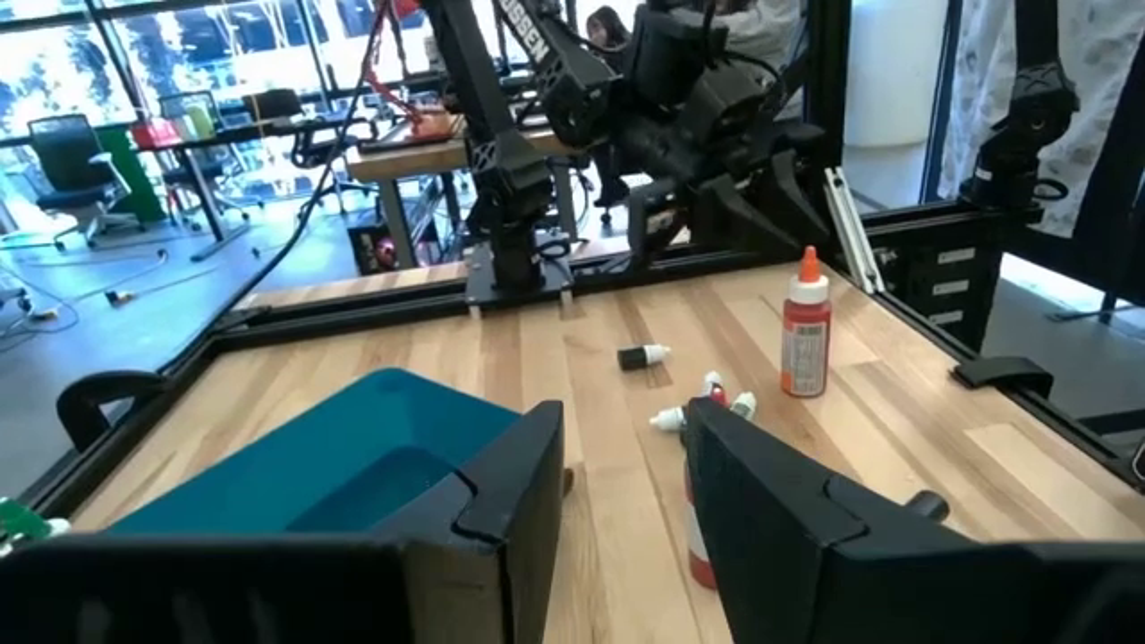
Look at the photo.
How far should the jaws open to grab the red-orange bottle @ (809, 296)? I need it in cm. 3.2 centimetres.
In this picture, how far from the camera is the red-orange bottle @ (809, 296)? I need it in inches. 16.6 inches.
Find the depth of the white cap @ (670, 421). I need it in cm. 43.5 centimetres.
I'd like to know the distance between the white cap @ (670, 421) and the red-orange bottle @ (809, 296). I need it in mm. 137 millimetres.
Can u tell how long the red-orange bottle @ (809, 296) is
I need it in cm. 11.6 centimetres.
